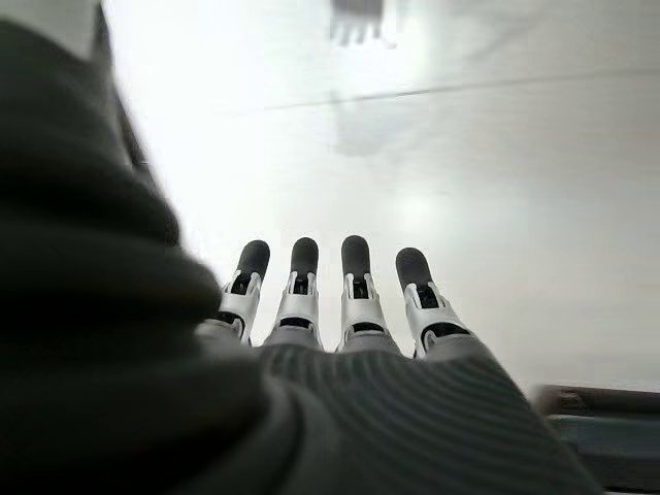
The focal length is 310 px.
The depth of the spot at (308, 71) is forty-eight centimetres.
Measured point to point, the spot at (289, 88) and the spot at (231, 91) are ten centimetres apart.
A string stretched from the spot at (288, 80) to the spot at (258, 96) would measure six centimetres.
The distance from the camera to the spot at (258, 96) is fifty-one centimetres.
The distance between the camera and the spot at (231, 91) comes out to fifty-one centimetres.
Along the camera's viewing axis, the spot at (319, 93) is forty-nine centimetres out.
